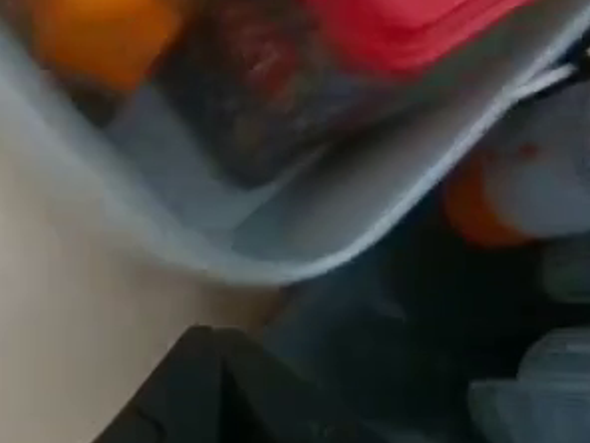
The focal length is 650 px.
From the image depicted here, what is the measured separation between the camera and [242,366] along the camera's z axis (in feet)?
0.287

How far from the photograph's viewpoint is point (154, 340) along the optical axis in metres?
0.164

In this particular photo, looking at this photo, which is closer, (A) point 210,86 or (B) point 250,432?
(B) point 250,432

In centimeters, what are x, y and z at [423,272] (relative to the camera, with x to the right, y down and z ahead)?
(3.5, 1.5, 19.3)

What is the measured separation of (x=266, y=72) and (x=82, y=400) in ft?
0.299

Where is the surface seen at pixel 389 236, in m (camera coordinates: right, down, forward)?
(0.025, 0.004, 0.191)

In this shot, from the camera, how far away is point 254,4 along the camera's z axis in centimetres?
12.0

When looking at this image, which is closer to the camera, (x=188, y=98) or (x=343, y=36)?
(x=343, y=36)

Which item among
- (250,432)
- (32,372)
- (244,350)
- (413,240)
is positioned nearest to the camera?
(250,432)

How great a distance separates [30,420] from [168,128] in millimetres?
83

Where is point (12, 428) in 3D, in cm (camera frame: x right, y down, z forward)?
(-6.8, 5.1, 14.6)

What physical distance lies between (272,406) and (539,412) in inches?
4.22

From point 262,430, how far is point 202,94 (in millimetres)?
102

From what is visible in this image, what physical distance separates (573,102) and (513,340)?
7.4 cm

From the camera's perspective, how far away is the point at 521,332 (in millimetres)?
200

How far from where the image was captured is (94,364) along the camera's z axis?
157 millimetres

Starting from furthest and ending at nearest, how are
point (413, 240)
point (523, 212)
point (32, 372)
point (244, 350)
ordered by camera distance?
point (413, 240) > point (523, 212) > point (32, 372) > point (244, 350)

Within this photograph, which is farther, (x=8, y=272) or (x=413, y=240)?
(x=413, y=240)

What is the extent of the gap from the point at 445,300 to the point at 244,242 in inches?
2.52

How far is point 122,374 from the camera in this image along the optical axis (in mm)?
159

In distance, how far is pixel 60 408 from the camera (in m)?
0.152

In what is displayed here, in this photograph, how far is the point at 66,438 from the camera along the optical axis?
0.151 m

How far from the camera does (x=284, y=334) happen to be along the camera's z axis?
0.175 metres
